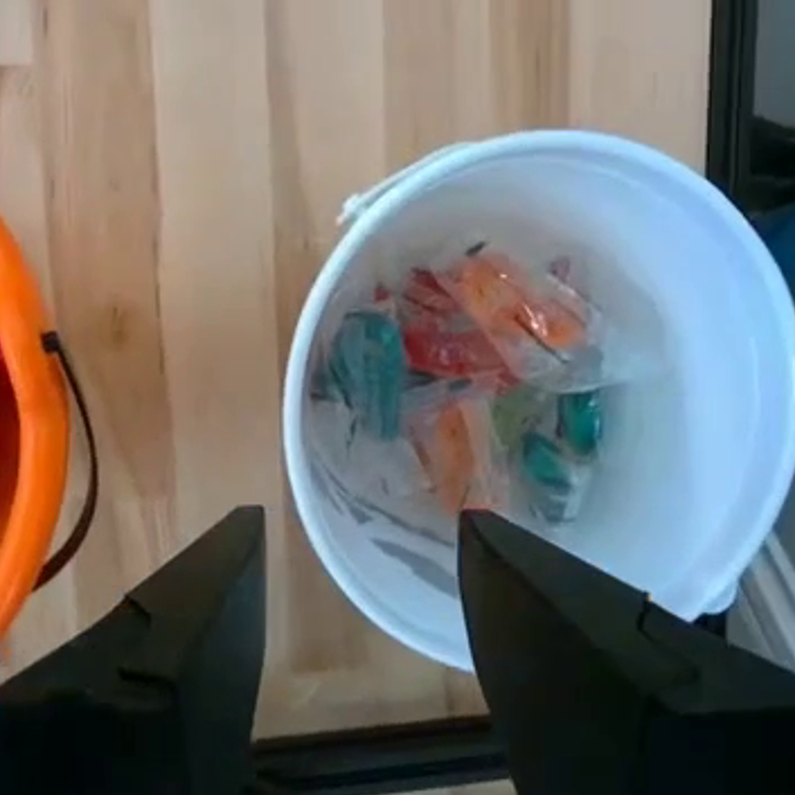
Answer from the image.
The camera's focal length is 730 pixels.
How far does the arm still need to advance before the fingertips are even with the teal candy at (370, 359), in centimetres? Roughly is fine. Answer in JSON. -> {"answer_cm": 15}
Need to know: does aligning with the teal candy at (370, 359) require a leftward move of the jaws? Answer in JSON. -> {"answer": false}
